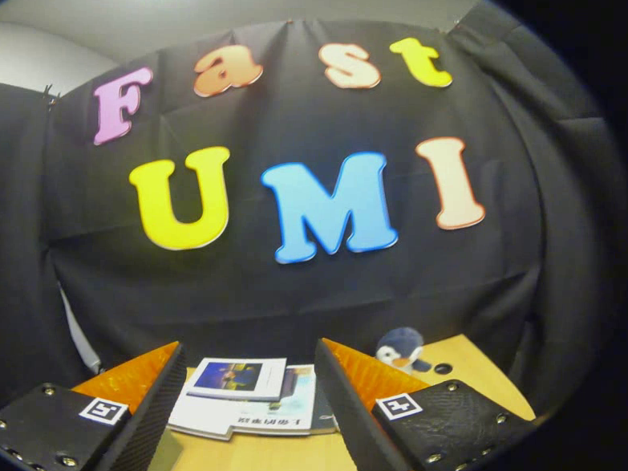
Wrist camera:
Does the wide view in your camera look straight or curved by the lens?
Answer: The view looks curved, with fisheye-style distortion and dark corners.
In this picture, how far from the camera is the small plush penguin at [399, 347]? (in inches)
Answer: Approximately 17.7 inches
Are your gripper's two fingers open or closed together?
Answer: They are open, with a gap between them.
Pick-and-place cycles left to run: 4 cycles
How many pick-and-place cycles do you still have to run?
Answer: I have 4 cycles left to run.
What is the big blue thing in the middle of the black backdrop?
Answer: A letter M
